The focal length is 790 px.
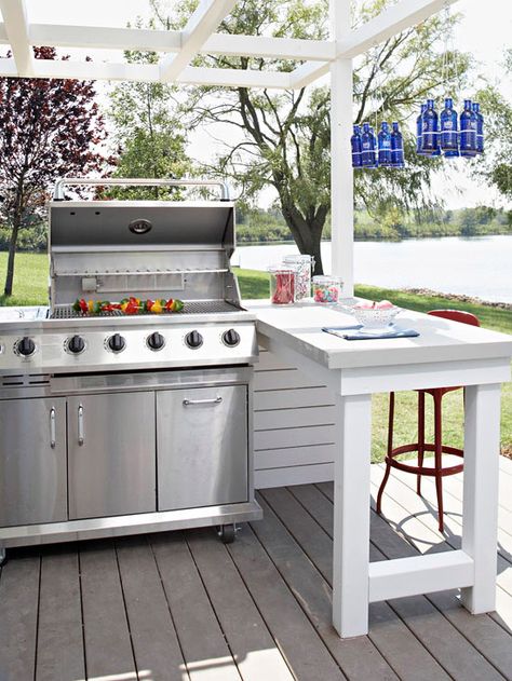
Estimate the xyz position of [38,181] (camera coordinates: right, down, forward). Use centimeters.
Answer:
(-165, -121, 600)

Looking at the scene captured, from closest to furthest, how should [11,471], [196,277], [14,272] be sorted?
1. [11,471]
2. [196,277]
3. [14,272]

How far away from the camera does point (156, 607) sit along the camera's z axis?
2684 mm

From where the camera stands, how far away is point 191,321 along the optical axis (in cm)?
311

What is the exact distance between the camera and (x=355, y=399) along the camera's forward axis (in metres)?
2.39

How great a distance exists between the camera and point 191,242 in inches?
142

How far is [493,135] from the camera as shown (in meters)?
6.60

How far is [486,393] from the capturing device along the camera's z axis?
2.53m

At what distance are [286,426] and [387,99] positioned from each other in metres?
4.24

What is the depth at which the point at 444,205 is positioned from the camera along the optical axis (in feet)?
22.9

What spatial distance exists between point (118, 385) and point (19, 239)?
11.4ft

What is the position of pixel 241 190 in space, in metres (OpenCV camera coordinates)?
(-0.13, -1.31, 6.88)

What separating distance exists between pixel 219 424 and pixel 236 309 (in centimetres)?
53

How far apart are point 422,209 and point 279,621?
509 centimetres

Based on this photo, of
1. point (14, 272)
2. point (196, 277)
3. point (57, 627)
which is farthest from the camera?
point (14, 272)

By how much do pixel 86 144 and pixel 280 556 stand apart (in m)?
4.15

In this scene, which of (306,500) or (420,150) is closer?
(420,150)

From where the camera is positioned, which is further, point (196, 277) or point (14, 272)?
point (14, 272)

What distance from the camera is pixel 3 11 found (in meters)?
2.68

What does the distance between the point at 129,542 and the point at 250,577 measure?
61 centimetres

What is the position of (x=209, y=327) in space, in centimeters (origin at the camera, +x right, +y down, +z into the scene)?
(-19, -5, 315)

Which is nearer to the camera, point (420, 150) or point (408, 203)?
point (420, 150)

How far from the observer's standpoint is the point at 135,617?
2.61 metres
